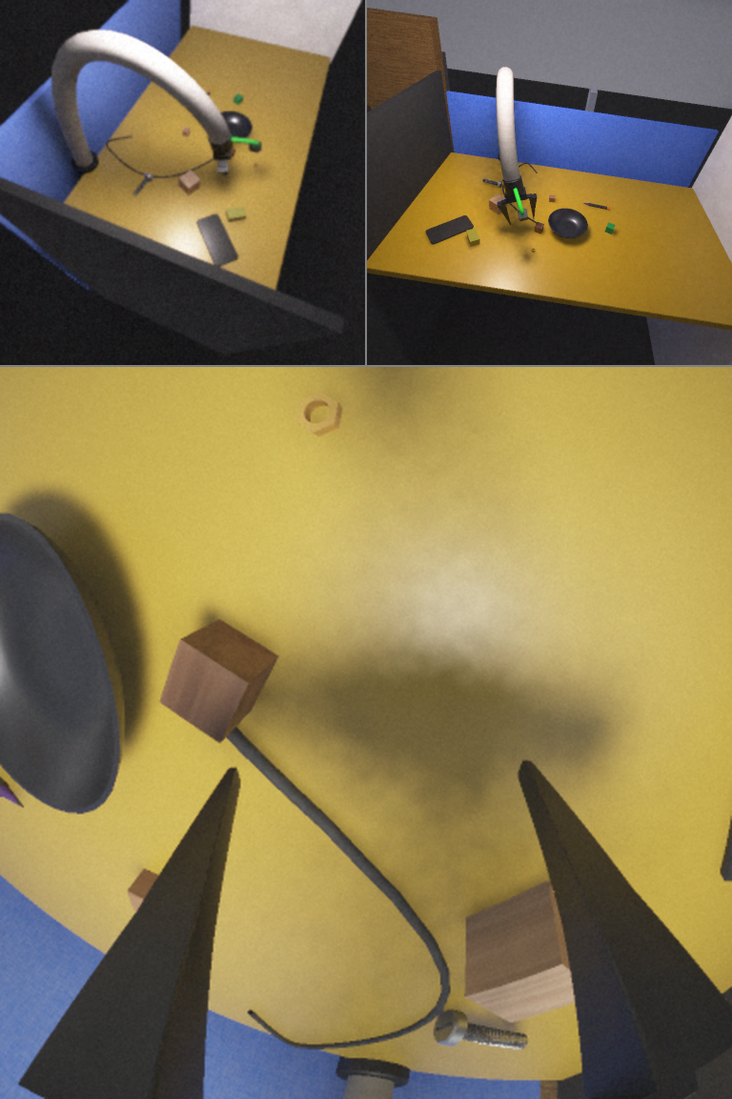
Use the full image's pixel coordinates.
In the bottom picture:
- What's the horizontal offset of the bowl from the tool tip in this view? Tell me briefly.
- Close to 18.3 centimeters left.
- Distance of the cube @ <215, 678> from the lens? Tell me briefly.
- Maybe 12.5 centimeters.
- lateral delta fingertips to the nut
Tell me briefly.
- Close to 2.2 centimeters left.
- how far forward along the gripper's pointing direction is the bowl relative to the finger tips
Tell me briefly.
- Roughly 7.5 centimeters.
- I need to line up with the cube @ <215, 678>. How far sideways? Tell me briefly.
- Probably 5.3 centimeters left.
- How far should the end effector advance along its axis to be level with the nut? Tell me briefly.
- 6.4 centimeters in the pointing direction.
